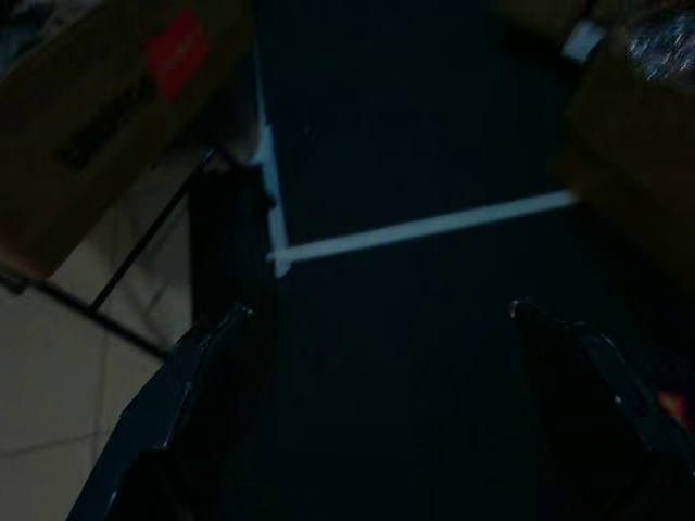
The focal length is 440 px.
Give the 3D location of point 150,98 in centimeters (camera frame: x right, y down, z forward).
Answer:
(-24.1, -19.3, 52.9)

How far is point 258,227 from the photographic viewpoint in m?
0.990

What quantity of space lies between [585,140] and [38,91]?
0.851m

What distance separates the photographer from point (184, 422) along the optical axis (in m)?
0.069

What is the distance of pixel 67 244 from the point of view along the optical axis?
490mm

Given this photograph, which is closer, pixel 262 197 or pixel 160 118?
pixel 160 118

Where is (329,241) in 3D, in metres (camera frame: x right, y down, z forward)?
(-0.047, -0.038, 0.953)

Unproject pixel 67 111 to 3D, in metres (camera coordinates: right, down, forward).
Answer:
(-0.284, -0.148, 0.441)

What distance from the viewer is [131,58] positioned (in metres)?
0.488

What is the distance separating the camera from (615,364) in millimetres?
76

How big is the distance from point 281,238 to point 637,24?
734 mm

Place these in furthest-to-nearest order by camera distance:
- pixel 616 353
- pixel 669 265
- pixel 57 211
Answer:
pixel 669 265 > pixel 57 211 > pixel 616 353

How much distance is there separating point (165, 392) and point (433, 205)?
0.937 metres

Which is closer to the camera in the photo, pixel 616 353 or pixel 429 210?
pixel 616 353

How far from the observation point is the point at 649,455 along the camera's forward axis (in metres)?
0.065

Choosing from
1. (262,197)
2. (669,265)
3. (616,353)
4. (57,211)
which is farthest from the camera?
(262,197)

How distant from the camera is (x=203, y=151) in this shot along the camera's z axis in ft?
3.650

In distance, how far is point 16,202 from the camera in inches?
16.64

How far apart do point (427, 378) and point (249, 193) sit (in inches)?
22.96

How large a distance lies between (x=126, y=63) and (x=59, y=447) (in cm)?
69.2

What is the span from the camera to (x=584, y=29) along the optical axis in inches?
41.20

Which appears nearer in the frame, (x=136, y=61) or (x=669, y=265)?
(x=136, y=61)

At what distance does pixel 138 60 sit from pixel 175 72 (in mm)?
57
